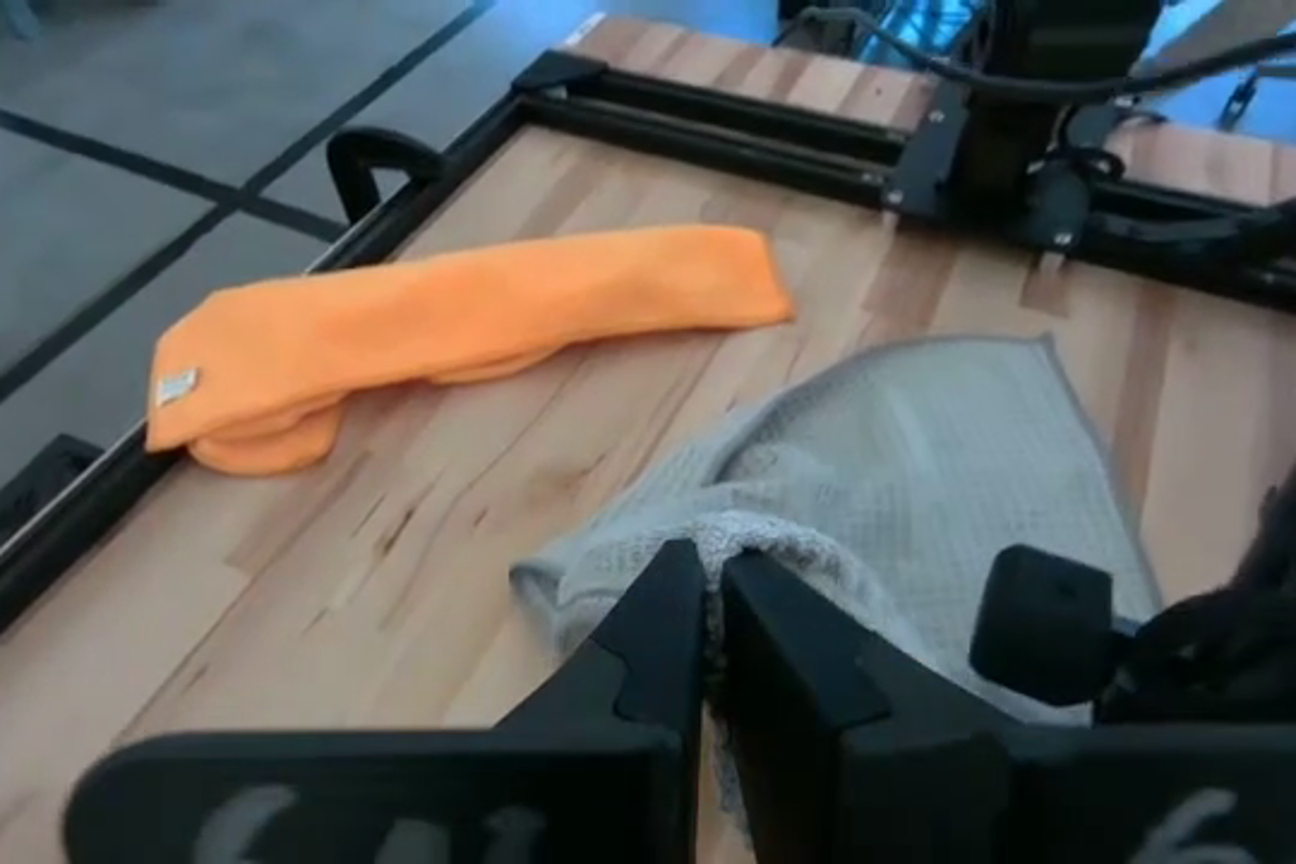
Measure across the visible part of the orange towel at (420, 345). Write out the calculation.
Real span: about 37.9 cm
Opposite edges: (150, 402), (775, 271)
Apparent span = sqrt((775 - 150)^2 + (402 - 271)^2) = 639 px
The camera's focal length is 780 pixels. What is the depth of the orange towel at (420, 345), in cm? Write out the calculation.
Depth = focal length * real span / apparent span = 780 * 37.9 / 639 = 46.3 cm
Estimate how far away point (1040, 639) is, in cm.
24.7
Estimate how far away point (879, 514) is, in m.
0.380
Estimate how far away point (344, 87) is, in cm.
234.5
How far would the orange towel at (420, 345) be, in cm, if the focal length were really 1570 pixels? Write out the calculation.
Depth = focal length * real span / apparent span = 1570 * 37.9 / 639 = 93.1 cm
